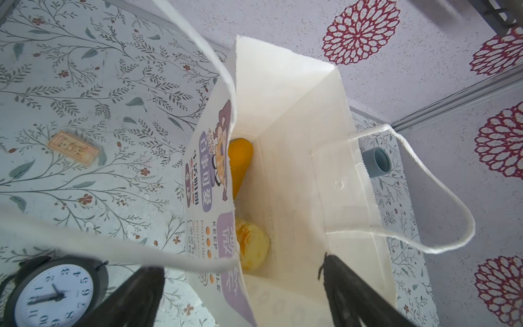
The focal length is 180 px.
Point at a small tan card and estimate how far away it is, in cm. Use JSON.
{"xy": [74, 149], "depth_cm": 28.8}
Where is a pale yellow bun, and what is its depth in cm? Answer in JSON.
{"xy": [252, 245], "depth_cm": 25.2}
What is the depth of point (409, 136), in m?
0.747
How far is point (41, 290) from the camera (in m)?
0.222
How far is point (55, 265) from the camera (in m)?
0.230
